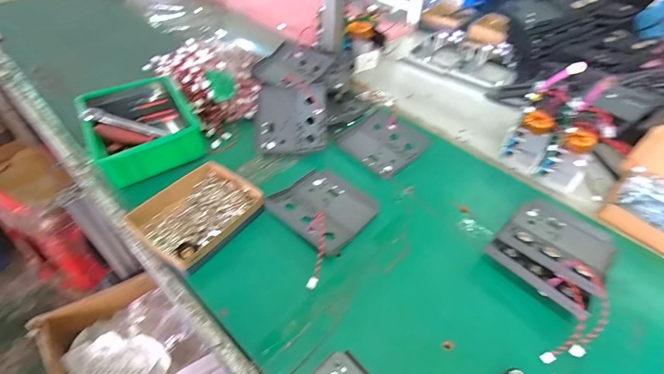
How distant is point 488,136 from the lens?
0.80 m

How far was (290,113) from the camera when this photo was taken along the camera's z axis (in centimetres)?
74.3

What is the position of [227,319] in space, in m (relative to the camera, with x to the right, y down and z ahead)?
(-0.147, 0.186, 0.487)

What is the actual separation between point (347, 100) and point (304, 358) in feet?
2.02

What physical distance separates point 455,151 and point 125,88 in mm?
733

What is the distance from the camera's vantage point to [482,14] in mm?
1295

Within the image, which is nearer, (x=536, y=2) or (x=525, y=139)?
(x=525, y=139)

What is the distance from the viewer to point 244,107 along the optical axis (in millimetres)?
773

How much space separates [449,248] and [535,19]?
869 mm

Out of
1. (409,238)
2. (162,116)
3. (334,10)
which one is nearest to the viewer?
(409,238)

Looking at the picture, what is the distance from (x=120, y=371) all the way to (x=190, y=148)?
0.51 metres

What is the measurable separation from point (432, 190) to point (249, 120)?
1.387 ft

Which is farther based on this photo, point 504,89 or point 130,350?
point 504,89

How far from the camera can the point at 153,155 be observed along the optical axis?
1.997 ft

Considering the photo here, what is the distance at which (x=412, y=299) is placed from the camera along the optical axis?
1.707 feet

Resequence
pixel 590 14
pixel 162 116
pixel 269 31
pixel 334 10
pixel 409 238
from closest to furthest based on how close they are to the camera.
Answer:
pixel 409 238 < pixel 162 116 < pixel 334 10 < pixel 590 14 < pixel 269 31

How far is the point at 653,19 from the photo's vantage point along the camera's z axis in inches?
48.48

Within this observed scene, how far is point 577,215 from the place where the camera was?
0.65 meters

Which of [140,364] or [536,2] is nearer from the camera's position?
[140,364]

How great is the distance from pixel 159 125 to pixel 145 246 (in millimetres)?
269

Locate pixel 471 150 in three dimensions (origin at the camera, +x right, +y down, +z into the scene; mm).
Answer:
(325, -86, 779)

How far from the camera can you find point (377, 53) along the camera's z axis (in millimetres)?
978

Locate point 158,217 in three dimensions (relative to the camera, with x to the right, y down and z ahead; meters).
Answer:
(-0.286, 0.050, 0.572)
